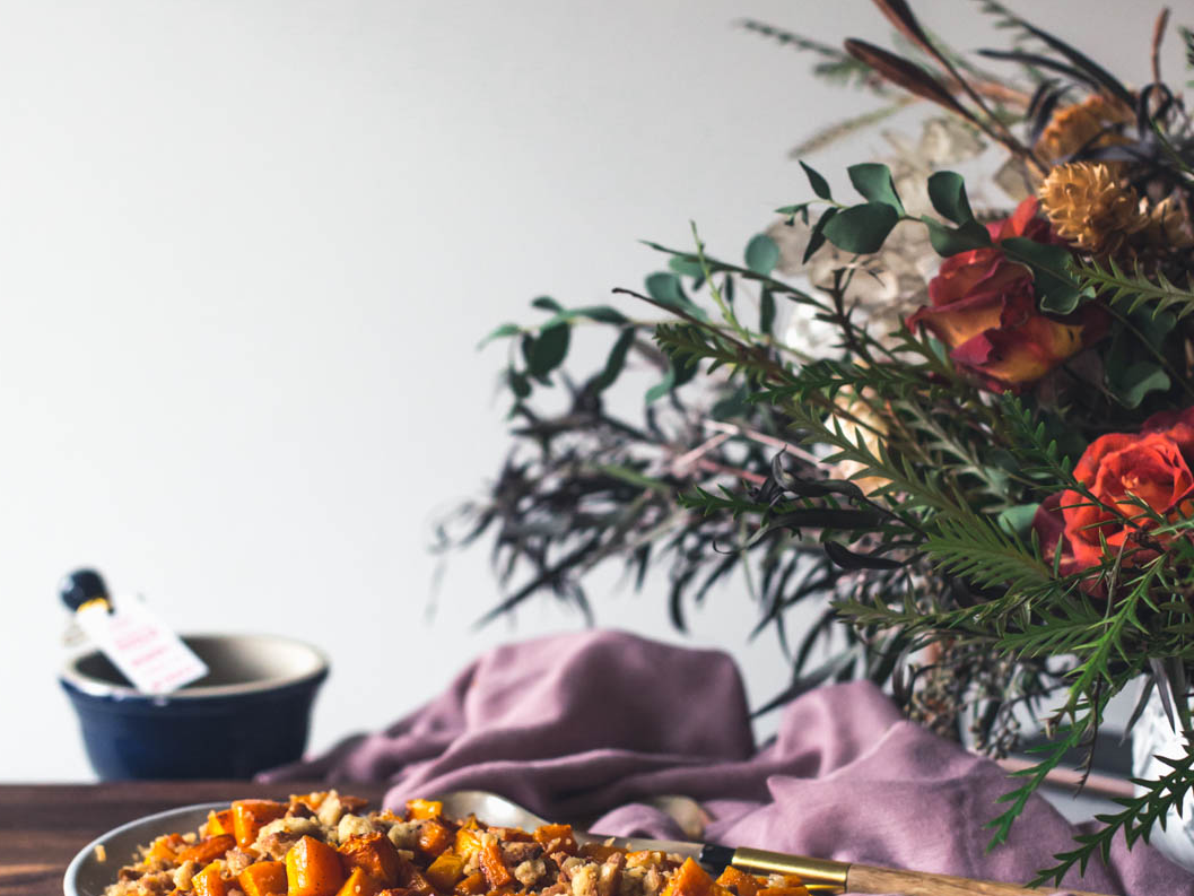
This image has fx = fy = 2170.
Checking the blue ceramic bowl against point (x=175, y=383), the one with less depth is the blue ceramic bowl.
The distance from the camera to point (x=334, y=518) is 209 centimeters.
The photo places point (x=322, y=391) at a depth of 207 centimeters.
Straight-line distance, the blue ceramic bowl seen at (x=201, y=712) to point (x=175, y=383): 96 centimeters.
